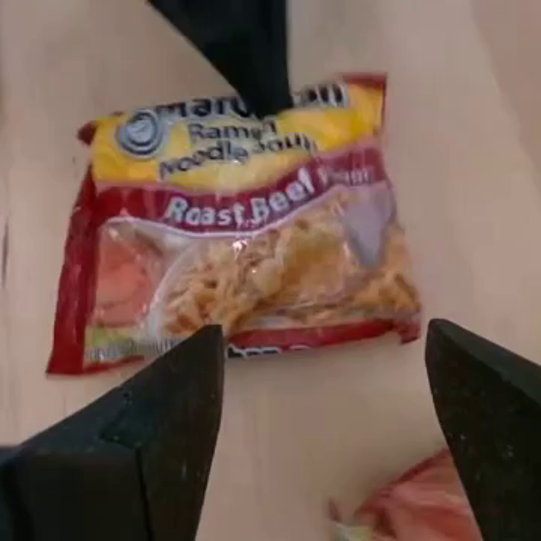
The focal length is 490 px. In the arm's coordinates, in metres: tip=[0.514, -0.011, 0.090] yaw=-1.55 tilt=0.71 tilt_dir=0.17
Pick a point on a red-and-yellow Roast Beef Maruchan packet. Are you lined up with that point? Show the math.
Red-and-yellow Roast Beef Maruchan packet: at (239, 226)
Spot straight below the gripper: (332, 393)
Error right in the image ≈ -0.036 m
Error up in the image ≈ 0.067 m
Image right, in the arm's axes = (cos(yaw), sin(yaw)) = (cos(-1.55), sin(-1.55)) = (0.021, -1.000)
Image up, in the arm's axes = (-sin(yaw), cos(yaw)) = (1.000, 0.021)
Move = error right * image right + error up * image up = -0.036 * (0.021, -1.000) + 0.067 * (1.000, 0.021) = (0.066, 0.037) m
New position = tip + move = (0.514, -0.011) + (0.066, 0.037) = (0.580, 0.026) m
Distance to move = sqrt(0.066^2 + 0.037^2) = 0.076 m
Lined up (within 0.02 m)? 0.076 >= 0.02, so no
